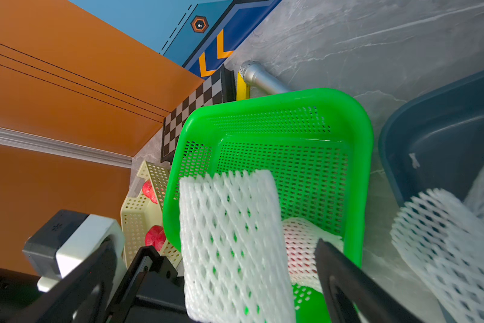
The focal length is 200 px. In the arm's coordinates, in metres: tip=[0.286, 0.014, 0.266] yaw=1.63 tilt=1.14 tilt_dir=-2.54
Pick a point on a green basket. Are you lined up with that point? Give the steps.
Green basket: at (302, 134)
Going straight down, the gripper lands at: (373, 246)
Gap right in the image: about -0.055 m
Gap up in the image: about 0.155 m
Image right, in the arm's axes = (cos(yaw), sin(yaw)) = (cos(1.63), sin(1.63)) = (-0.059, 0.998)
Image up, in the arm's axes = (-sin(yaw), cos(yaw)) = (-0.998, -0.059)
Move = gap right * image right + gap up * image up = -0.055 * (-0.059, 0.998) + 0.155 * (-0.998, -0.059) = (-0.151, -0.064) m
Goal = tip + move = (0.286, 0.014) + (-0.151, -0.064) = (0.135, -0.050) m
Length of the move = sqrt((-0.151)^2 + (-0.064)^2) = 0.164 m
Lined up (within 0.02 m)? 0.164 >= 0.02, so no
